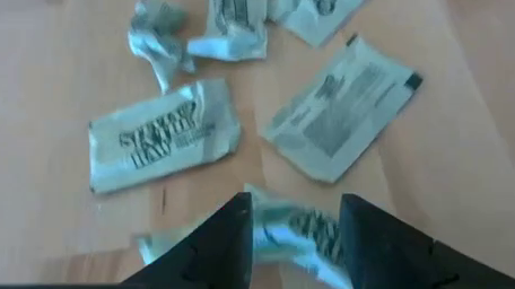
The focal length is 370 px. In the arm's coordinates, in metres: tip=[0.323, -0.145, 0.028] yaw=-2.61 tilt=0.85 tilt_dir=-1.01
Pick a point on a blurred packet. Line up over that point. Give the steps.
Blurred packet: at (295, 235)
Spot straight below the gripper: (295, 225)
Gap right in the picture ≈ 0.000 m
Gap up in the picture ≈ -0.004 m
Picture right, in the arm's axes = (cos(yaw), sin(yaw)) = (cos(-2.61), sin(-2.61)) = (-0.862, -0.507)
Picture up, in the arm's axes = (-sin(yaw), cos(yaw)) = (0.507, -0.862)
Move = gap right × picture right + gap up × picture up = 0.000 × (-0.862, -0.507) + (-0.004) × (0.507, -0.862) = (-0.002, 0.003) m
Goal = tip + move = (0.323, -0.145) + (-0.002, 0.003) = (0.321, -0.142) m
Distance to move = √((-0.002)² + 0.003²) = 0.004 m
Lined up before the move (within 0.02 m)? 0.004 < 0.02, so yes
